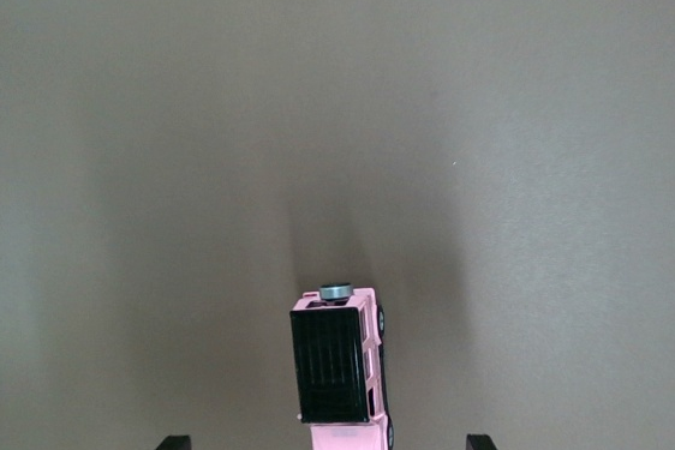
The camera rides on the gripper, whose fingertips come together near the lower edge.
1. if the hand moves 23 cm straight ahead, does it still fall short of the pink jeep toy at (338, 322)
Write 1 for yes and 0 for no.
0
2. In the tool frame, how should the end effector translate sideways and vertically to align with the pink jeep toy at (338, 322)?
0.2 cm to the left / 2.0 cm up
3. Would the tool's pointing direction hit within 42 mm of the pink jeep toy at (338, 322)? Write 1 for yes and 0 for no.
1
